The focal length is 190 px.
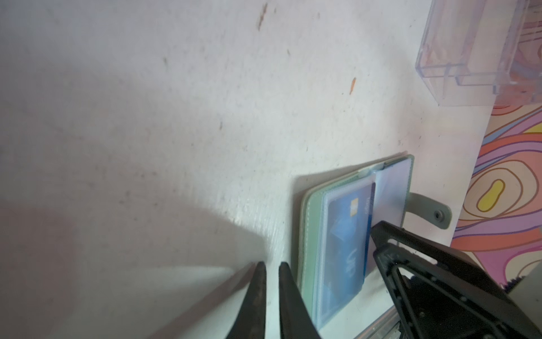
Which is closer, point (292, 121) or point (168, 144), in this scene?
point (168, 144)

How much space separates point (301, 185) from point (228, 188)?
0.043m

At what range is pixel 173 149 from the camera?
64 millimetres

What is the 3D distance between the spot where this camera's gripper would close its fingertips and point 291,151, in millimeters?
59

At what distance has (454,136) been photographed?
1.020 feet

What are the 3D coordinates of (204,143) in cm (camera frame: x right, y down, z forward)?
(-2.5, -0.8, 7.0)

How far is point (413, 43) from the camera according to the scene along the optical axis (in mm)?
156

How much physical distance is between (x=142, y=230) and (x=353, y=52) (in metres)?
0.131

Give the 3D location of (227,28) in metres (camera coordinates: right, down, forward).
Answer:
(-0.016, -0.046, 0.067)

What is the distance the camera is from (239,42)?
0.070 m

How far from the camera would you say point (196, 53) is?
2.45 inches

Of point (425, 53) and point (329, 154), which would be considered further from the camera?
point (425, 53)

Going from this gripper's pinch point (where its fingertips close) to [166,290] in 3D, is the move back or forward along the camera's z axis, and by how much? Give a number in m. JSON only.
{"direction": "back", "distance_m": 0.022}

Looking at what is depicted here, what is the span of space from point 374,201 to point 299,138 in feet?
0.327

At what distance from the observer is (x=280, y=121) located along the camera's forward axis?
89mm

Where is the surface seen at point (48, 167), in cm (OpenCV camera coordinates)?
(-5.7, 0.0, 4.8)

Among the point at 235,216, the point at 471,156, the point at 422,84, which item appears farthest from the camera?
the point at 471,156

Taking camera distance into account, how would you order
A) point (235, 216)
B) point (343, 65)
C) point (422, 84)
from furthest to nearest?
point (422, 84) > point (343, 65) > point (235, 216)

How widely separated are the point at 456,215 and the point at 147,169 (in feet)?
2.253

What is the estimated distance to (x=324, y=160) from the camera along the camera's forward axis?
4.48 inches

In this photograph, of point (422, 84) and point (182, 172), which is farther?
point (422, 84)

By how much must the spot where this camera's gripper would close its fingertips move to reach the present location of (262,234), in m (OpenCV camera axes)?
(-0.005, -0.019, 0.002)

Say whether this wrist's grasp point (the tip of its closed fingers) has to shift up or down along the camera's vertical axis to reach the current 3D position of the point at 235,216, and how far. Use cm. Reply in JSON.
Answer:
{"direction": "up", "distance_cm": 3.0}

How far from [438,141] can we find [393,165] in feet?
0.508

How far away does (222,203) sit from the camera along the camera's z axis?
0.079 m

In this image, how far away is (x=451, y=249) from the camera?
6.17 inches

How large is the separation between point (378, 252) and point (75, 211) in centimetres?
17.4
